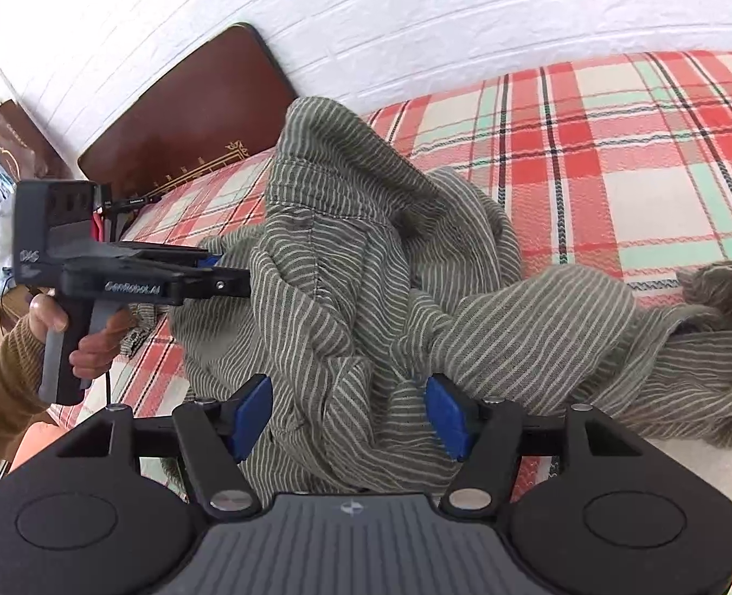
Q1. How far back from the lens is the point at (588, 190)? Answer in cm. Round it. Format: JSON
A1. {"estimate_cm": 28}

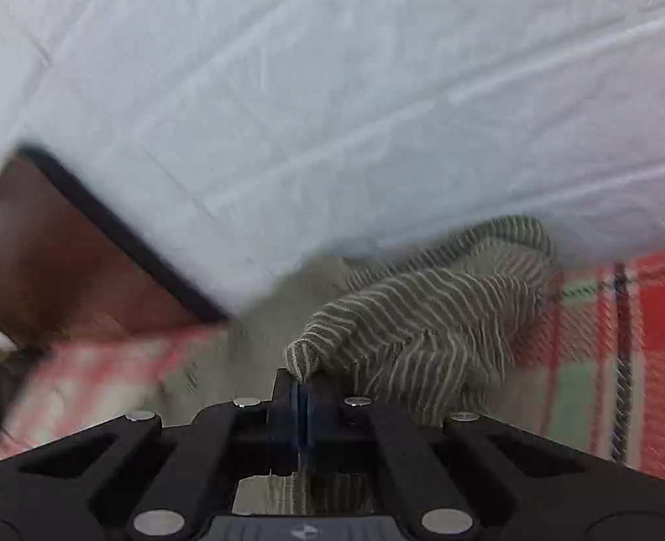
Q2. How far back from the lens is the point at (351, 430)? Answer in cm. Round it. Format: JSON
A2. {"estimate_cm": 10}

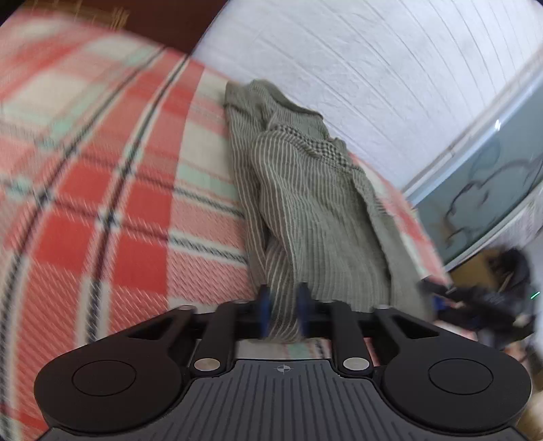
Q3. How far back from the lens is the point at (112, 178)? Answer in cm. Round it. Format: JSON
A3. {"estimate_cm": 15}

